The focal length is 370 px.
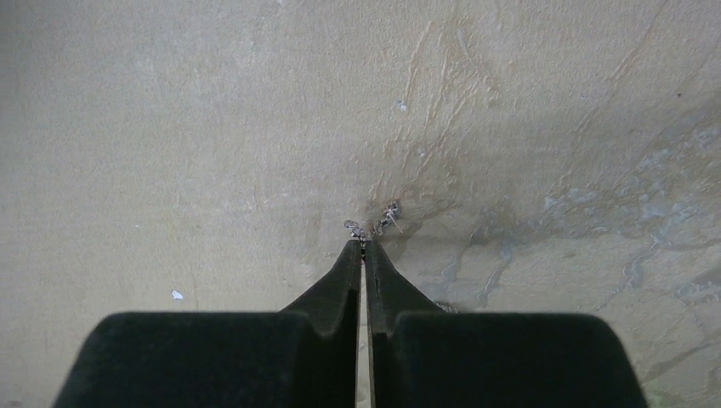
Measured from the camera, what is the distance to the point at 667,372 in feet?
0.585

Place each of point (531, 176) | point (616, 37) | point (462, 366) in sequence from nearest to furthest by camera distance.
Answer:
point (462, 366) → point (616, 37) → point (531, 176)

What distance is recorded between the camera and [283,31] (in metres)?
0.129

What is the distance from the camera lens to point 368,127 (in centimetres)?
14.1

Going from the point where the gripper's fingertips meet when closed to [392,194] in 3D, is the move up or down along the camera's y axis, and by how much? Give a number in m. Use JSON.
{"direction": "up", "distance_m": 0.022}

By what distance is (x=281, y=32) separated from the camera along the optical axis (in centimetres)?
12.9

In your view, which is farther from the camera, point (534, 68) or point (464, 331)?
point (534, 68)

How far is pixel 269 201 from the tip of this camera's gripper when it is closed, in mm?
45

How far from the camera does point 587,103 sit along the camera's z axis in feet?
0.426

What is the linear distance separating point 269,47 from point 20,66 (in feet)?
0.329

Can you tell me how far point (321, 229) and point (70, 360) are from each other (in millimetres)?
182

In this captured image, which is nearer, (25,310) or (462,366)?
(462,366)

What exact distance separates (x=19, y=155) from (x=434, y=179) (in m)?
0.179

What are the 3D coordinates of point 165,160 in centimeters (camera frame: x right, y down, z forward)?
(-8.5, -2.1, 15.4)

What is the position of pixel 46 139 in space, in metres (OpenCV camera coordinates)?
(-0.136, -0.030, 0.155)

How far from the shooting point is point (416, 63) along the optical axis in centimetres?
12.9

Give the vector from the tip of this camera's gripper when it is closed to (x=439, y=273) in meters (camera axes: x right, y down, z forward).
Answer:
(0.034, 0.013, 0.016)

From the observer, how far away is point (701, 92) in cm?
12.5

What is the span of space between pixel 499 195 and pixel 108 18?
0.526 ft

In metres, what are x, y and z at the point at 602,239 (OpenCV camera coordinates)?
(0.097, 0.012, 0.151)

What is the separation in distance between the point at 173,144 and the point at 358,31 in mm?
87

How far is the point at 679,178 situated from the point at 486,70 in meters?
0.085

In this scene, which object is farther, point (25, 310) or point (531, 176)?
point (25, 310)

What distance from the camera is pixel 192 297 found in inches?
7.26

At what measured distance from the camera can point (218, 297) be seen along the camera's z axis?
0.183m

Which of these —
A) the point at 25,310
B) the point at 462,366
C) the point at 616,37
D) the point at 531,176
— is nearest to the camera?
the point at 462,366

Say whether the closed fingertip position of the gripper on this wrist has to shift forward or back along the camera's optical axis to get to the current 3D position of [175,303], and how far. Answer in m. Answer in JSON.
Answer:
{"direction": "forward", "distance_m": 0.038}
